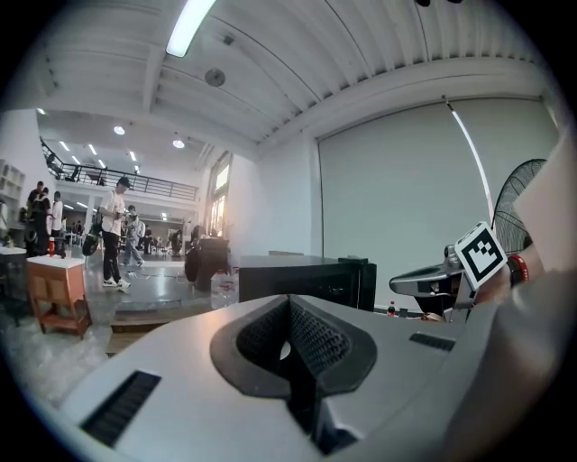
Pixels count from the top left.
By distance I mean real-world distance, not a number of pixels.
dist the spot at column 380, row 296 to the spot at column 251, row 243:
2.09 m.
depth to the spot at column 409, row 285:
0.17 m.
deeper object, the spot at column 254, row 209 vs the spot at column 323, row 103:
The spot at column 254, row 209.
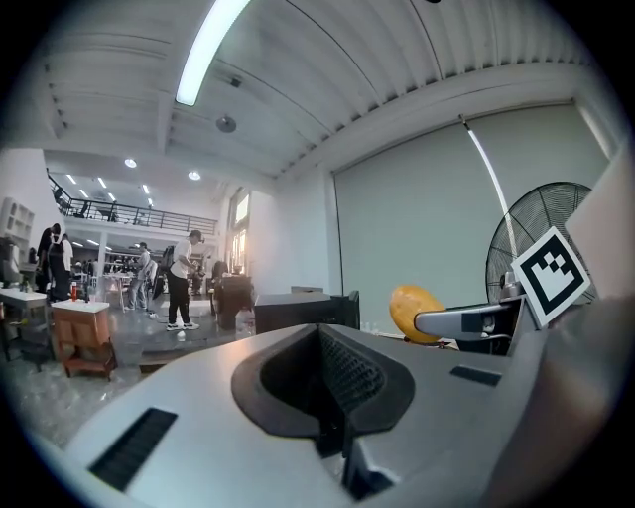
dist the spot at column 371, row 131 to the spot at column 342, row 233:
1.37 m.
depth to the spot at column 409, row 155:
1.47 m.
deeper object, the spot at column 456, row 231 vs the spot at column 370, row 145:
The spot at column 370, row 145.
